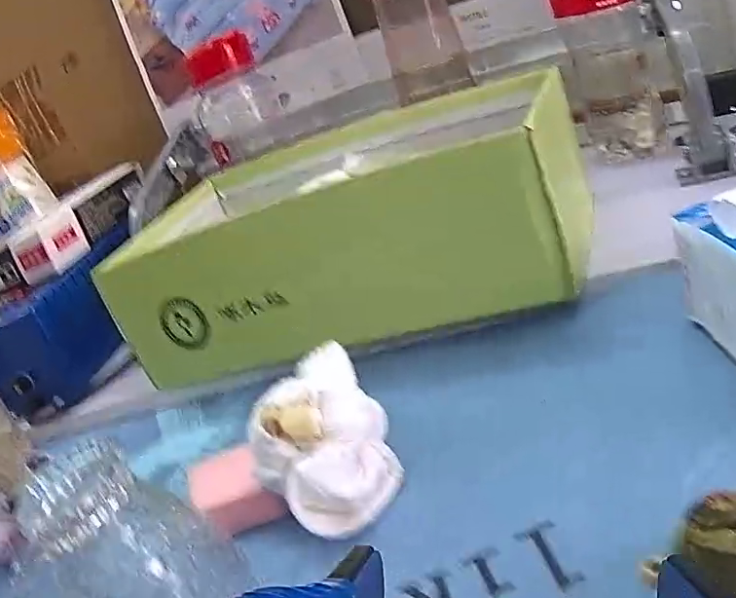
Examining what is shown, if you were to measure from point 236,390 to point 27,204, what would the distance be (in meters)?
0.43

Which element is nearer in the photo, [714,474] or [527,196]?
[714,474]

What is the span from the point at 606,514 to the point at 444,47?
37.8cm

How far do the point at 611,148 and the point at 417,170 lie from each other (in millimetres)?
234

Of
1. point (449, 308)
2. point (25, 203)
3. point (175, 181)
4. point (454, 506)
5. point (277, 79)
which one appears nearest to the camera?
point (454, 506)

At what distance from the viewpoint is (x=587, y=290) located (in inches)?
14.55

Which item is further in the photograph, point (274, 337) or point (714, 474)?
point (274, 337)

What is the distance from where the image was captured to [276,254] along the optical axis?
0.38 metres

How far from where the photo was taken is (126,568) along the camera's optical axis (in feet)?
0.78

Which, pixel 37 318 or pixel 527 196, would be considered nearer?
pixel 527 196

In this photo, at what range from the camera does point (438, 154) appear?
12.89 inches

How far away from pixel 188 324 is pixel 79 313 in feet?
0.57

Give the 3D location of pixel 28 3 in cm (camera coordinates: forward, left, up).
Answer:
(67.7, 37.8, 31.9)

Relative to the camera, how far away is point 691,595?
9.8 centimetres

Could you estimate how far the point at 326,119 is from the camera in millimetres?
604

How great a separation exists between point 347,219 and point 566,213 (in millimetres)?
108

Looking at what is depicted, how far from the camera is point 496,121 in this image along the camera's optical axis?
468mm

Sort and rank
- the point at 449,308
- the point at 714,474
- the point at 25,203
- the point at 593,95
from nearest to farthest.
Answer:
the point at 714,474 < the point at 449,308 < the point at 593,95 < the point at 25,203

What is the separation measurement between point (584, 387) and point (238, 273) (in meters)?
0.20

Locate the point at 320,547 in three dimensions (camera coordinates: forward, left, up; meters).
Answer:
(0.285, 0.022, -0.100)

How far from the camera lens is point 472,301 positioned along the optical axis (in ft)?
1.19

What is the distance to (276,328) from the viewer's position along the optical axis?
1.339 ft

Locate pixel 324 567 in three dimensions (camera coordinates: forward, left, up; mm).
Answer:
(274, 20, -104)
